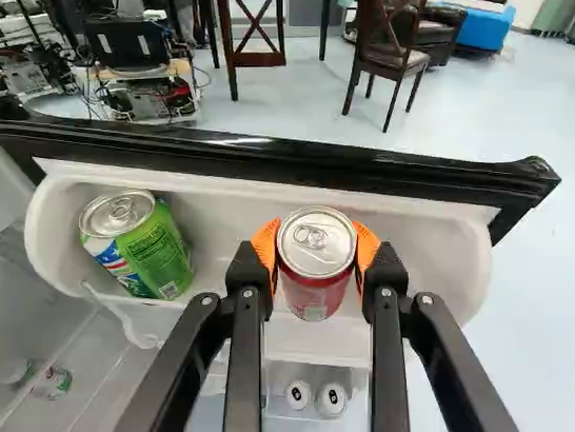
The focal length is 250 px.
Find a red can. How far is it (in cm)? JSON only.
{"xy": [317, 236], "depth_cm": 15.1}
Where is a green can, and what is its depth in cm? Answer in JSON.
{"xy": [131, 234], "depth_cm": 19.7}
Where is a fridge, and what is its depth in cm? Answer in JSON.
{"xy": [443, 194], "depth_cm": 21.8}
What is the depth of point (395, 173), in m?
0.207
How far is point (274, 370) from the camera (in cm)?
58.2
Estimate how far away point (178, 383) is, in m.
0.089
